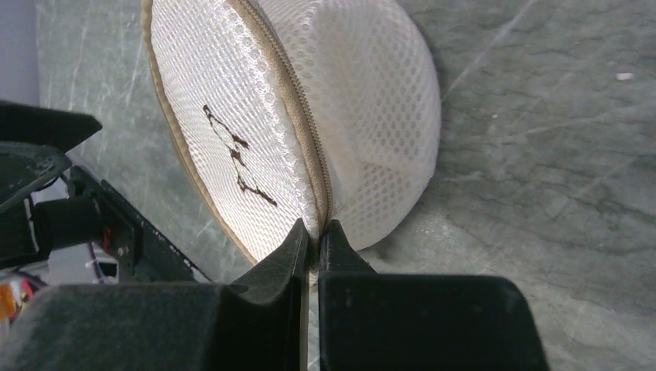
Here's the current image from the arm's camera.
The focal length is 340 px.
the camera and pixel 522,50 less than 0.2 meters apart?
Yes.
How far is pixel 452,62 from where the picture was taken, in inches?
6.6 inches.
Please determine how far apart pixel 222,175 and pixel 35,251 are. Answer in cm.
32.0 centimeters.
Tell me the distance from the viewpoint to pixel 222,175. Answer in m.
0.195 meters.
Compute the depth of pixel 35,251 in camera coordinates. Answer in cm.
36.2 centimeters.
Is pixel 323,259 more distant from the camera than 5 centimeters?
Yes.
